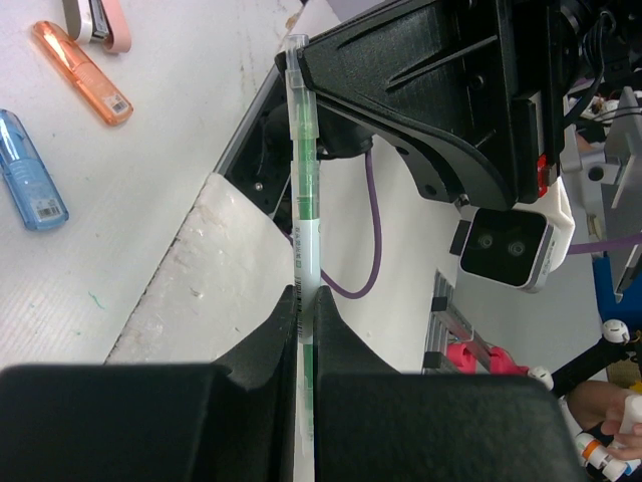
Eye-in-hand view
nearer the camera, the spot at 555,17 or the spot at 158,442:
The spot at 158,442
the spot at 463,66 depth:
16.3 centimetres
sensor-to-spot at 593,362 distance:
83.7 centimetres
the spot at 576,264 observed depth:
230.7 centimetres
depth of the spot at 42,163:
27.6 centimetres
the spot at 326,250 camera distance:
53.0 centimetres
